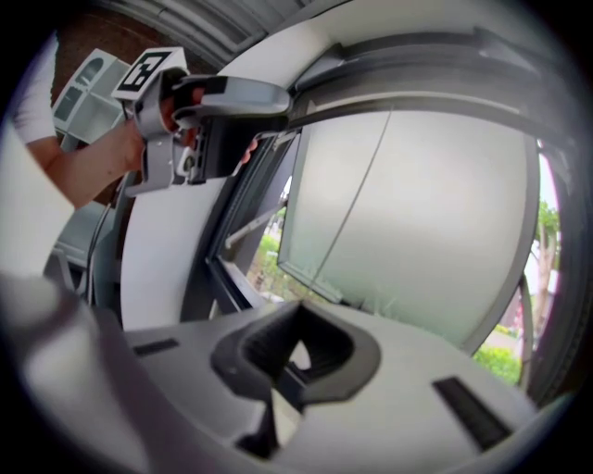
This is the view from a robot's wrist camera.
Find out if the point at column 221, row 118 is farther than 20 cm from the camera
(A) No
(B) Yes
A
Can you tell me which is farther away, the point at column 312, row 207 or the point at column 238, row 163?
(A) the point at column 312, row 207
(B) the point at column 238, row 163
A
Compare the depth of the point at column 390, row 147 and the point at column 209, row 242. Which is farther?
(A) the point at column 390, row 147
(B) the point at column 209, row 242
B
